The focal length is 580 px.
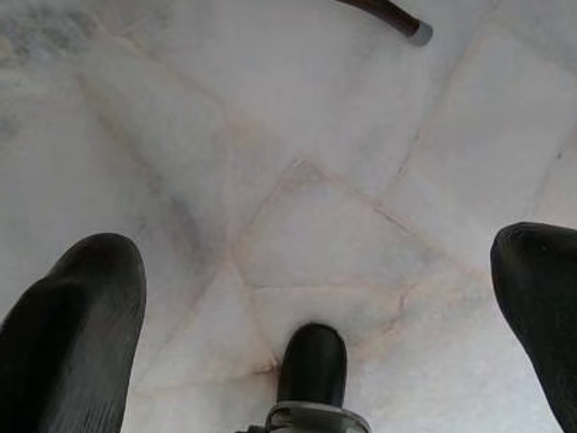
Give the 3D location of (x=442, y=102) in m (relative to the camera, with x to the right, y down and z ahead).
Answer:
(0.180, -0.133, 0.680)

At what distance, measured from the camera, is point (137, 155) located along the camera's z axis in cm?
69.0

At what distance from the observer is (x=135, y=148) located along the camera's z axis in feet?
2.269

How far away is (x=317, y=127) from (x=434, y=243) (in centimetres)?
19.0

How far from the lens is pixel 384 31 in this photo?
2.278 ft

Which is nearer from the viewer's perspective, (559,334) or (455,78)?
(559,334)

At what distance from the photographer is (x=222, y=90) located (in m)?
0.695

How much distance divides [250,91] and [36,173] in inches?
11.19

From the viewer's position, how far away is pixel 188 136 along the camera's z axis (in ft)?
2.262

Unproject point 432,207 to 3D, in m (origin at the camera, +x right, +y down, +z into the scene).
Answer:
(0.164, -0.009, 0.663)

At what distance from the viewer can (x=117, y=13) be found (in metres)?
0.715

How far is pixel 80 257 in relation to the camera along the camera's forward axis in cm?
8.9

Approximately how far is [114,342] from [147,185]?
0.620m

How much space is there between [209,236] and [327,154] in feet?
0.554

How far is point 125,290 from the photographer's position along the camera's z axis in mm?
92

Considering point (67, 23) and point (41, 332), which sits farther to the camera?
point (67, 23)

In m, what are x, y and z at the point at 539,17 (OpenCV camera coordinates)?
(0.297, -0.236, 0.691)

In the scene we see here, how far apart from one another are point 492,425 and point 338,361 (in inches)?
7.03

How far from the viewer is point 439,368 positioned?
0.640 m

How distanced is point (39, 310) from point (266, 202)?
0.604 meters

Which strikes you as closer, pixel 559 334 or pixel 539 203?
pixel 559 334
